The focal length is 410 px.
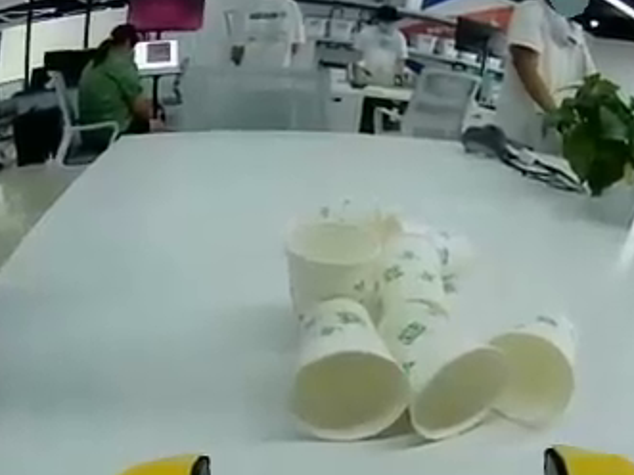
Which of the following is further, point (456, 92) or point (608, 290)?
point (456, 92)

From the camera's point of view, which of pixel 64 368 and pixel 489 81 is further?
pixel 489 81

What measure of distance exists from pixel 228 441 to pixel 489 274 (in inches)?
14.01

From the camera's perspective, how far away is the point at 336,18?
483.3 centimetres

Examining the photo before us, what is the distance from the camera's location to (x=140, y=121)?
2.190 meters

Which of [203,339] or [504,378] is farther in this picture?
[203,339]

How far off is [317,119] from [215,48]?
3737mm

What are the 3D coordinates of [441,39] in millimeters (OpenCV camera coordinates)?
(1685, -2894, 5162)

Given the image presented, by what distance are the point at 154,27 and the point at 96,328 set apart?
110.30 inches

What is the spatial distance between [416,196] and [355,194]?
0.112 metres

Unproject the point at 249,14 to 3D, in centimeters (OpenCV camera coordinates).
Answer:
(-44.5, -135.4, 219.0)

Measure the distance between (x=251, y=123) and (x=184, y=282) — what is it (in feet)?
2.688

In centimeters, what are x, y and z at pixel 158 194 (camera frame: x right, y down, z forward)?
(-25.8, -7.2, 62.2)

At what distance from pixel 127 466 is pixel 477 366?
0.229 metres

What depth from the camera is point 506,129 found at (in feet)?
5.062

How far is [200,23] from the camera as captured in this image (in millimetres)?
2671

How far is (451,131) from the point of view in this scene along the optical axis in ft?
8.154

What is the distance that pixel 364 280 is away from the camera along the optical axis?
301 mm

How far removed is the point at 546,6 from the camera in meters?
1.379

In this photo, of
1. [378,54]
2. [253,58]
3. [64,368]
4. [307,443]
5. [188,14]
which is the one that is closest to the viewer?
[307,443]

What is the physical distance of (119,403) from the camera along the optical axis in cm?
24.9

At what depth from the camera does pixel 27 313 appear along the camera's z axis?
1.063 ft

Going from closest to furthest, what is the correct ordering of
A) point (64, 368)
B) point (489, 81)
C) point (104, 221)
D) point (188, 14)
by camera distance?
point (64, 368)
point (104, 221)
point (188, 14)
point (489, 81)
